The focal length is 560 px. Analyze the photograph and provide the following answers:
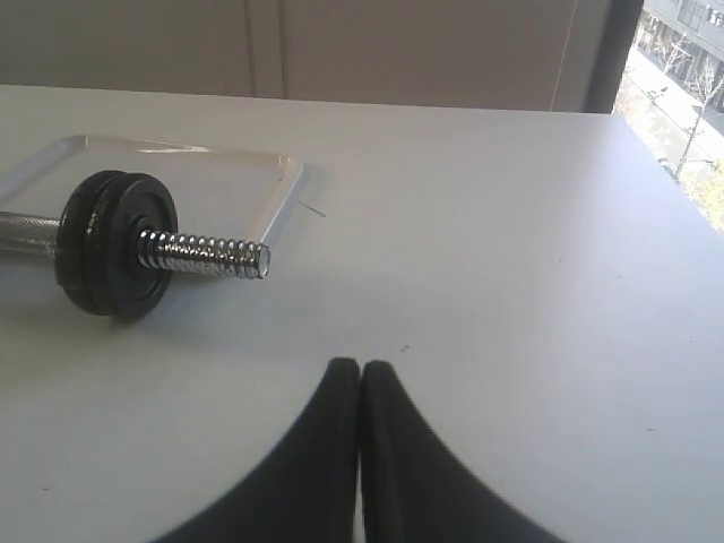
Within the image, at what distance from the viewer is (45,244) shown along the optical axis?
39.9cm

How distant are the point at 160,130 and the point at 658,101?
150.5 centimetres

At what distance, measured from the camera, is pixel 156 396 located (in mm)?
339

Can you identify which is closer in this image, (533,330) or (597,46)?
(533,330)

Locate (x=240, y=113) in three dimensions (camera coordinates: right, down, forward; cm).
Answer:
(-15.5, -17.0, 72.4)

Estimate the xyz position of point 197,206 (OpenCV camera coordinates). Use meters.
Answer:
(-0.153, -0.036, 0.525)

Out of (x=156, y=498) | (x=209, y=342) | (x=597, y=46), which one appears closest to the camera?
(x=156, y=498)

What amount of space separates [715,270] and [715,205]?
4.142ft

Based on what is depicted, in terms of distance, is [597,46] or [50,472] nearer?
[50,472]

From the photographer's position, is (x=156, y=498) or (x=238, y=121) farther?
(x=238, y=121)

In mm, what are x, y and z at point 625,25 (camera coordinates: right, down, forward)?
(388, -322, 825)

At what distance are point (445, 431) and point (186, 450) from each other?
0.144 meters

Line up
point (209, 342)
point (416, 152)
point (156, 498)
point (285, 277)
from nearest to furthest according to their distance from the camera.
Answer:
point (156, 498) < point (209, 342) < point (285, 277) < point (416, 152)

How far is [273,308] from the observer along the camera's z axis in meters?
0.406

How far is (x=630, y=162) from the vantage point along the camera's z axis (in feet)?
1.973

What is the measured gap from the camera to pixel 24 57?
0.837 meters

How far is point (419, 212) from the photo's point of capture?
1.698 ft

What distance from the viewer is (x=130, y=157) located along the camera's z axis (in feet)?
2.005

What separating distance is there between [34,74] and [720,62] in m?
1.622

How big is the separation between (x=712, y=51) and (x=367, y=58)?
1210 mm

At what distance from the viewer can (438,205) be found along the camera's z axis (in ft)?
1.737

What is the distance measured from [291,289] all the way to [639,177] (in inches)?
15.12

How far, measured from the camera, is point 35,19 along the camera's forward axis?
2.641ft
